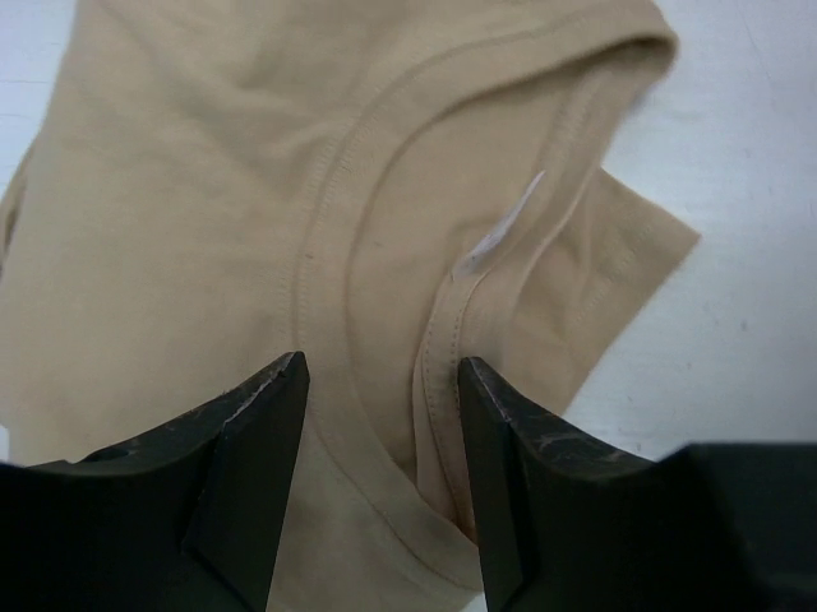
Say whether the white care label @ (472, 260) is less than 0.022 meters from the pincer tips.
No.
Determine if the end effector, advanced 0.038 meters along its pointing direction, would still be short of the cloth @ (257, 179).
Yes.
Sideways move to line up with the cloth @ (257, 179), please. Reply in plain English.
To line the gripper up with the cloth @ (257, 179), it needs to move 0.047 meters left.
